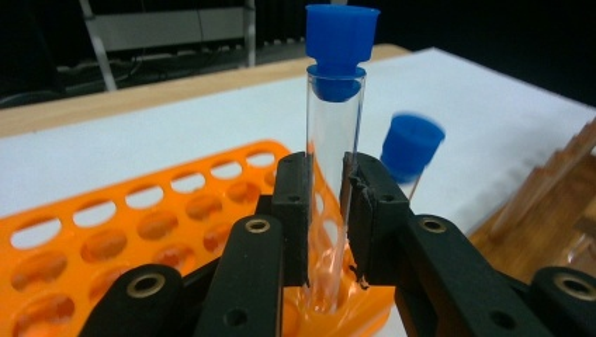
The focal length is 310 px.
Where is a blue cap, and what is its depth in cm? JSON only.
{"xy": [415, 136], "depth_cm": 8.8}
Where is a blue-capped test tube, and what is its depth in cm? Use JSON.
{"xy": [340, 24], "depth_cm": 5.8}
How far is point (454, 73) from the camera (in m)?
0.474
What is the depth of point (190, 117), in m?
0.307
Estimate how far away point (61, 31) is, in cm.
163.0
